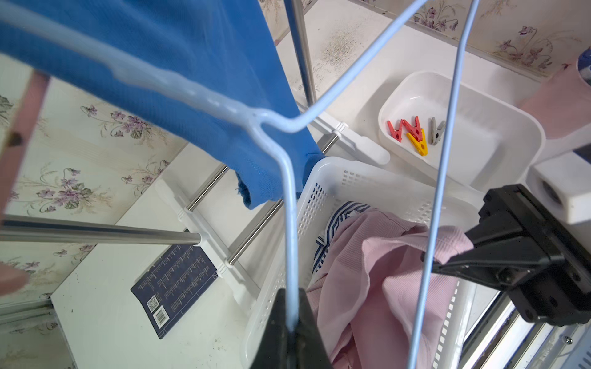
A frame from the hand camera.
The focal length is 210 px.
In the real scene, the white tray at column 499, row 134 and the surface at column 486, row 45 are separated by 10 in, point to point.
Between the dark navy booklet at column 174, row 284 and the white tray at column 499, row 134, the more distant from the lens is the dark navy booklet.
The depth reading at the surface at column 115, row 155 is 19 in.
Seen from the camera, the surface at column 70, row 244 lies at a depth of 21 in.
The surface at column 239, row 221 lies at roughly 19 in from the camera.
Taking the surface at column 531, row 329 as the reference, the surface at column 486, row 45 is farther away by 7 in.
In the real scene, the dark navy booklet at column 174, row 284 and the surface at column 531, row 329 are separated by 26 in, point to point.
